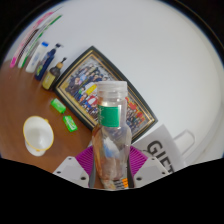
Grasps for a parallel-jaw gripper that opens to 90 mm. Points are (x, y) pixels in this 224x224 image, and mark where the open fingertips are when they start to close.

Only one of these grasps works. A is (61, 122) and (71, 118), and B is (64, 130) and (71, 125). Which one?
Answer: A

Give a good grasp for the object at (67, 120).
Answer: [[67, 131], [77, 129]]

